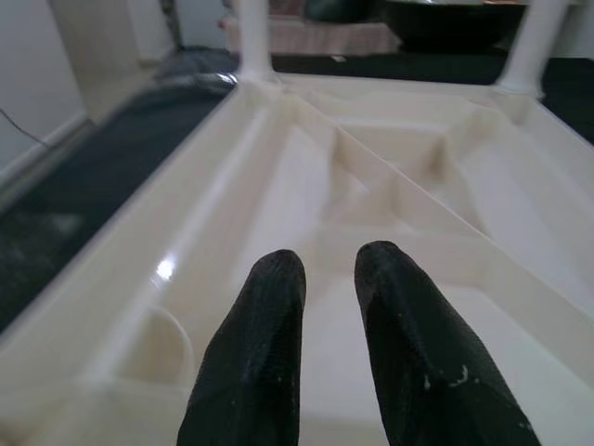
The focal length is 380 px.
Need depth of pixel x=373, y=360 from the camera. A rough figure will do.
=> 8 centimetres.
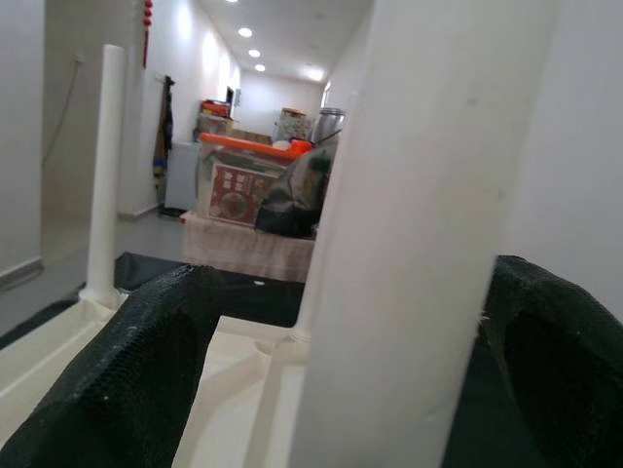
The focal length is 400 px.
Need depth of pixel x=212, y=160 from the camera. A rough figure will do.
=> 128 centimetres.
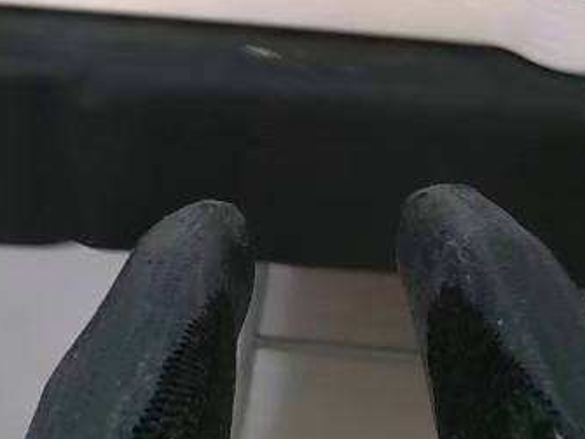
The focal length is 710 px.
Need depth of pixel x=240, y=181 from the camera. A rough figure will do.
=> 26 centimetres.
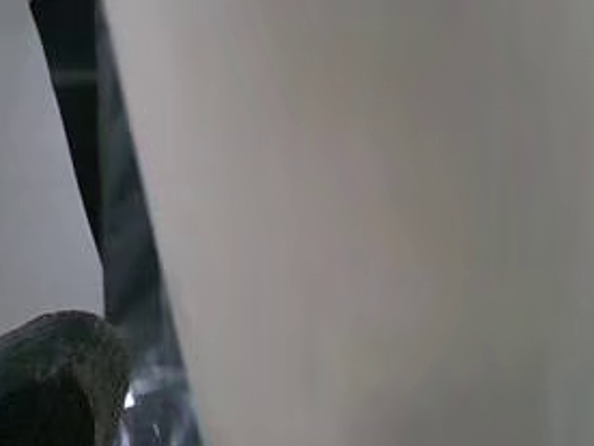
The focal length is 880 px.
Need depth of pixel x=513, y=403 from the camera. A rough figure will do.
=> 7 centimetres.
